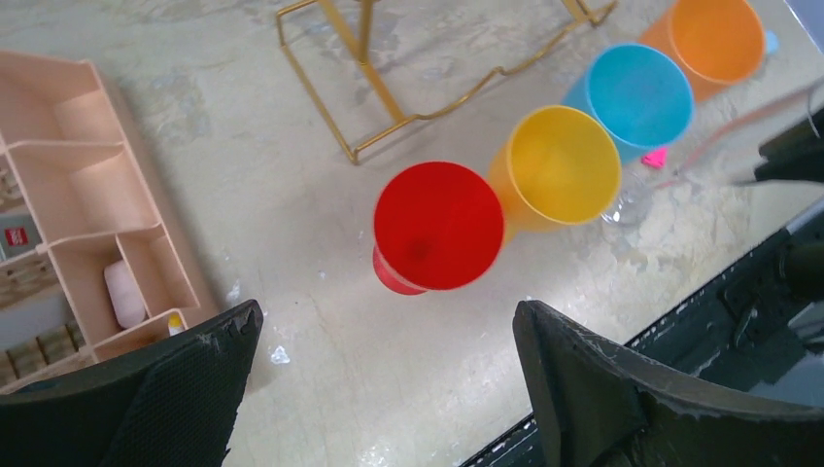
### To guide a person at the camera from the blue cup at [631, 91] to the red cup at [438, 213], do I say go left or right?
Left

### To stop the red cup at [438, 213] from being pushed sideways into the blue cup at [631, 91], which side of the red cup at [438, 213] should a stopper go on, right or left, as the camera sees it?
Right

